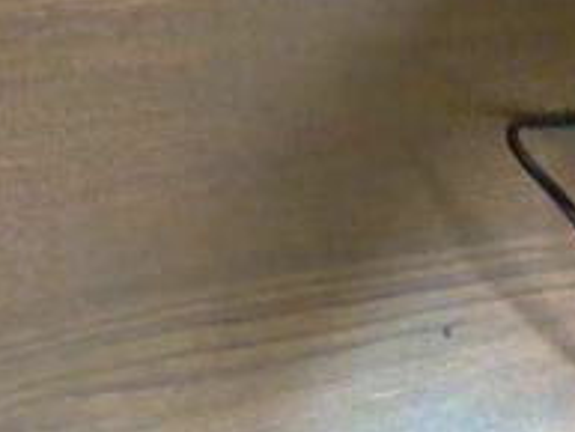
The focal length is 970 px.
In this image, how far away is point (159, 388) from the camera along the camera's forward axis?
406mm

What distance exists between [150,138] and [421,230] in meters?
0.145

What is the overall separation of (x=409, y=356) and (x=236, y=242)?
0.338ft

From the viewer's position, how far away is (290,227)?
0.447m

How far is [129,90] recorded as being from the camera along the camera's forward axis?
0.411 meters

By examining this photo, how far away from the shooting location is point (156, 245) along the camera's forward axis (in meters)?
0.411

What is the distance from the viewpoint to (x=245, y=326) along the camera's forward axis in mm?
430

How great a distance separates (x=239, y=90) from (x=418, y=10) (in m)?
0.113

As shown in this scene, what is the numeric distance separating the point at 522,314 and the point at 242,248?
159 mm

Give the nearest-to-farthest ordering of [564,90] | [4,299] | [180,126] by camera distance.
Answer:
1. [4,299]
2. [180,126]
3. [564,90]

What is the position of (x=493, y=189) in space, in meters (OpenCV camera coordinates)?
(0.098, -0.014, 0.513)

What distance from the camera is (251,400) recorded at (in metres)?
0.429

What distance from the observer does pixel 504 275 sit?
20.10 inches

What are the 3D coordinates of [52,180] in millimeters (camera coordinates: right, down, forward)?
(-96, -15, 388)

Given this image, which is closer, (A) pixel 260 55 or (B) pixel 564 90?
(A) pixel 260 55

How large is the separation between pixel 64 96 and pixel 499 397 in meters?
0.257

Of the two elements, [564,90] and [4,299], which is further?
[564,90]

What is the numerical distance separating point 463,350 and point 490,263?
0.046m

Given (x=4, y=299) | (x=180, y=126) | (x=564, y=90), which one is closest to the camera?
(x=4, y=299)

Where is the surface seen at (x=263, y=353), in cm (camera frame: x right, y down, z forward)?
(-1.2, 5.9, 43.4)

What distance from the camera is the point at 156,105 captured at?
417mm

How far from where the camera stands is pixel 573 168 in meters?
0.543
